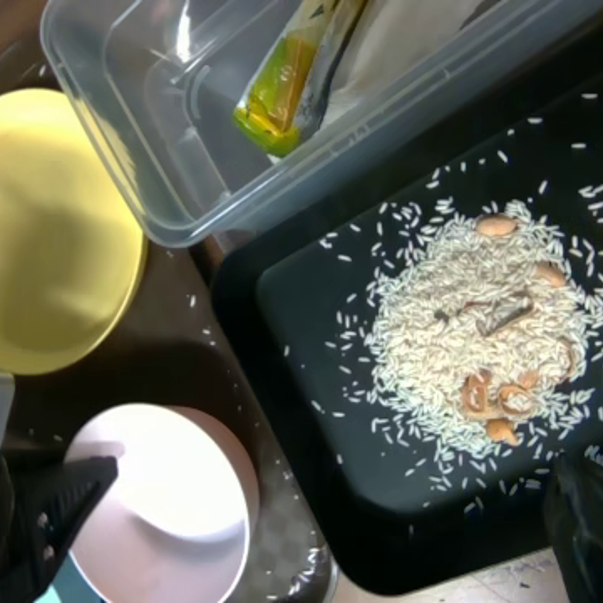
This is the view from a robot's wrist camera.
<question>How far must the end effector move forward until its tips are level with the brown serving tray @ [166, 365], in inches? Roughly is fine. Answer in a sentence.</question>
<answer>Measured along the approach axis, the fingertips are short of the brown serving tray @ [166, 365] by 9 in.</answer>
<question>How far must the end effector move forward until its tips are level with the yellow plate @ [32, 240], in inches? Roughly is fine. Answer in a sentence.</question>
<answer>Measured along the approach axis, the fingertips are short of the yellow plate @ [32, 240] by 11 in.</answer>
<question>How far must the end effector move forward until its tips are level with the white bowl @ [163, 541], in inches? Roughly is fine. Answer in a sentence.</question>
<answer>Measured along the approach axis, the fingertips are short of the white bowl @ [163, 541] by 7 in.</answer>
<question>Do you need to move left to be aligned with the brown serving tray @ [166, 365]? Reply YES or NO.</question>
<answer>YES</answer>
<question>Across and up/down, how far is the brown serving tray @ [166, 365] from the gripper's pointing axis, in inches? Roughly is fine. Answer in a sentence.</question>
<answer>The alignment correction needed for the brown serving tray @ [166, 365] in the gripper frame is 3 in to the left and 4 in down.</answer>
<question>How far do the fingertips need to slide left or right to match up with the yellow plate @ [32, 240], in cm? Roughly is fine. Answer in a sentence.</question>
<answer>The lateral move that lines the hand up with the yellow plate @ [32, 240] is 17 cm to the left.</answer>
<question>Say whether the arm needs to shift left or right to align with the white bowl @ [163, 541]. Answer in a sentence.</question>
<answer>In this image, the white bowl @ [163, 541] sits on the gripper's left.</answer>
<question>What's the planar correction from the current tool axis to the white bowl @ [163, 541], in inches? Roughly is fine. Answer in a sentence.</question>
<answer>The alignment correction needed for the white bowl @ [163, 541] in the gripper's own frame is 3 in to the left and 8 in down.</answer>
